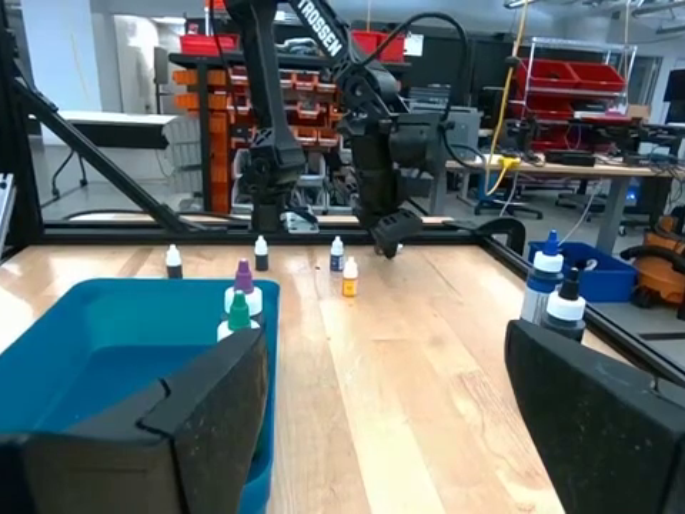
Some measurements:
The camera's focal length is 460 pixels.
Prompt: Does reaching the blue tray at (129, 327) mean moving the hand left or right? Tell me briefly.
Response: Left, no doubt.

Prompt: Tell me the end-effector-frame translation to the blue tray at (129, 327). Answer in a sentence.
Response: Move 8.5 inches to the left, 6.3 inches down and 11.5 inches forward.

